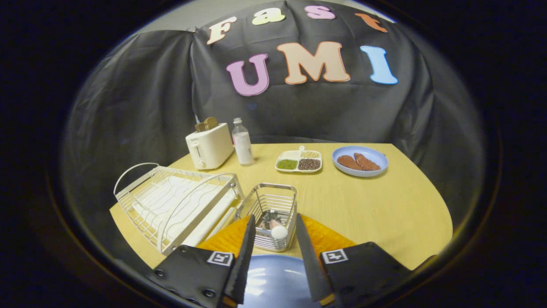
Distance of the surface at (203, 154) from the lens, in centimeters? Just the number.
50.2
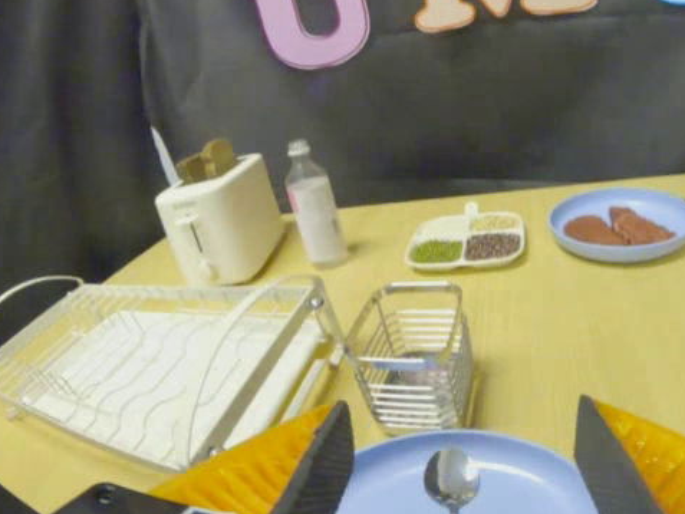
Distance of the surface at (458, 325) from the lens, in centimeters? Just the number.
34.2
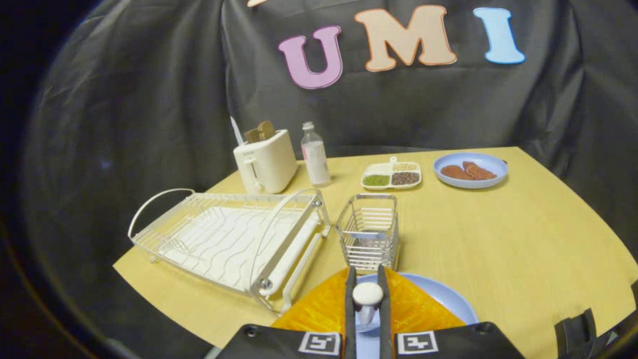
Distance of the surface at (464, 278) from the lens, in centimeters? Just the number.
25.0
